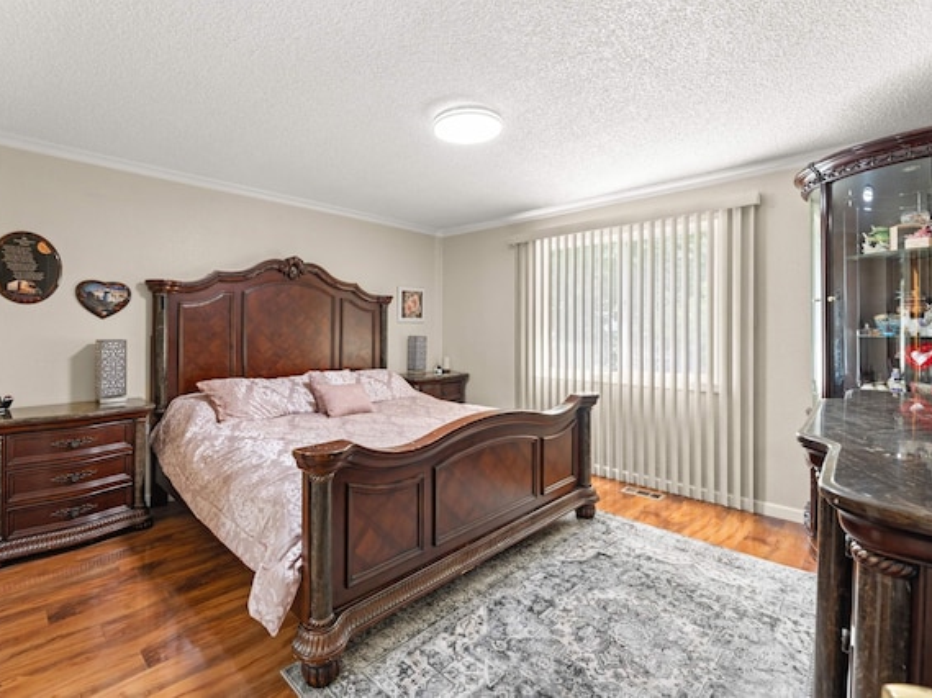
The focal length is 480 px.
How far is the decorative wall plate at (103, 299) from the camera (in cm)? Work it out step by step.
Edges: (74, 295), (132, 295)
True size ≈ 38.7 cm
Apparent size = 132 - 74 = 58 px
Distance from the camera = focal length · true size / apparent size = 480 · 38.7 / 58 = 320.3 cm
